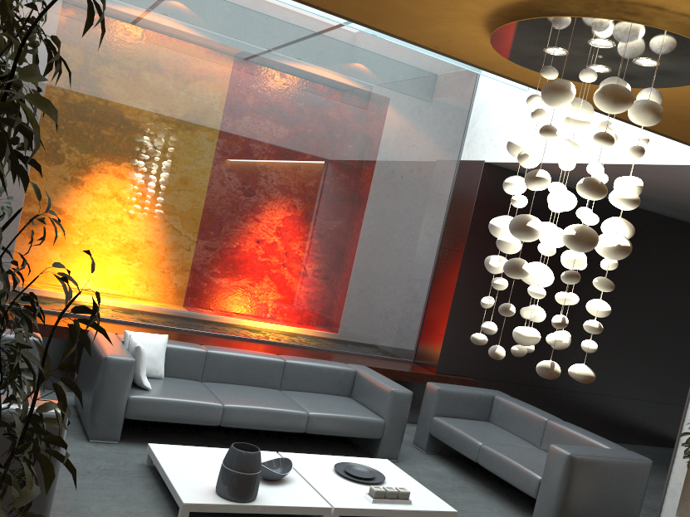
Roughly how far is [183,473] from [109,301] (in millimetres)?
2741

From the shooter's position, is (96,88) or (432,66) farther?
(432,66)

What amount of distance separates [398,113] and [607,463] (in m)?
4.25

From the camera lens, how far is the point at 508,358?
8660mm

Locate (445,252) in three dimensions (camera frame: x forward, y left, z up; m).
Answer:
(8.48, -1.15, 0.07)

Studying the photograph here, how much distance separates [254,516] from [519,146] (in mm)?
2834

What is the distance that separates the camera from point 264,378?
21.7ft

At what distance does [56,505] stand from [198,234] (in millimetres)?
3540

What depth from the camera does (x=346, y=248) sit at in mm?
8061

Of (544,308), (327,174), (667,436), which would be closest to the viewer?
(327,174)

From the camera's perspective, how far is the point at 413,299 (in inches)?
336

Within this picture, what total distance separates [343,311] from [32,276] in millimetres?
3236

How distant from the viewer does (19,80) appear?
1.29 metres

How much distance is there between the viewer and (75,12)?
6.54 meters

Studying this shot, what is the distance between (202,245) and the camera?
733 cm

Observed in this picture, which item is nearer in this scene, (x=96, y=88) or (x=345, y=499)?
(x=345, y=499)

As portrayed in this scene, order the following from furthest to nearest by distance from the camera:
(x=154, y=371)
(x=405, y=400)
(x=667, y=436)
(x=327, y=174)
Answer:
(x=667, y=436) > (x=327, y=174) > (x=405, y=400) > (x=154, y=371)

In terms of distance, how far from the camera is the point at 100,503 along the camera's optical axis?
14.3 ft

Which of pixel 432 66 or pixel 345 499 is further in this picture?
pixel 432 66

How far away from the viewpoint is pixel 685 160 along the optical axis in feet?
19.4

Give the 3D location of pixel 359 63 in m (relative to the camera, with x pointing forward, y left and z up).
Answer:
(7.86, -0.16, 2.06)

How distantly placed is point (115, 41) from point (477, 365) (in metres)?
5.14

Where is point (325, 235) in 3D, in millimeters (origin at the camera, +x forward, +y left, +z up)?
(7927, 216, 249)
